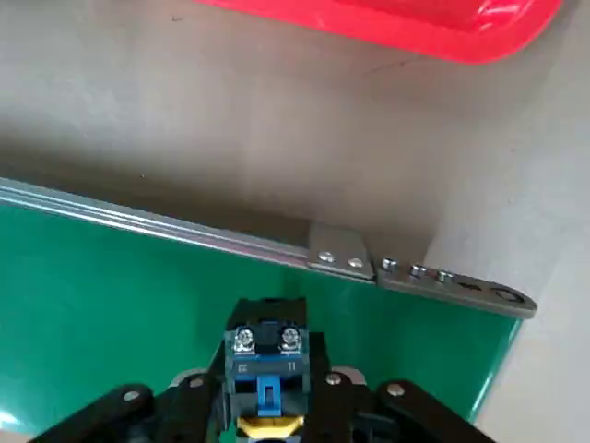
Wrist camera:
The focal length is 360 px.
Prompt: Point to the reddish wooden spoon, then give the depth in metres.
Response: not visible

